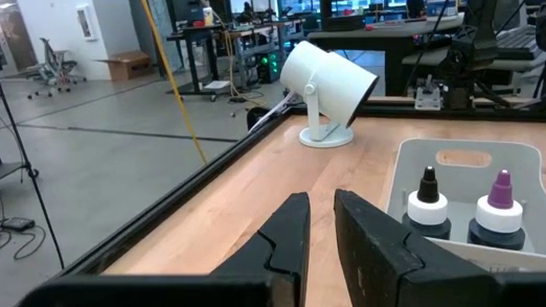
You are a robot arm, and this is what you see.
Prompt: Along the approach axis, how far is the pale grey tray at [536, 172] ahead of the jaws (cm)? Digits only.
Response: 21.3

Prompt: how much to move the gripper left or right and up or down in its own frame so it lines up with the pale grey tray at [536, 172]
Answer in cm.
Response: right: 24.2, down: 9.2

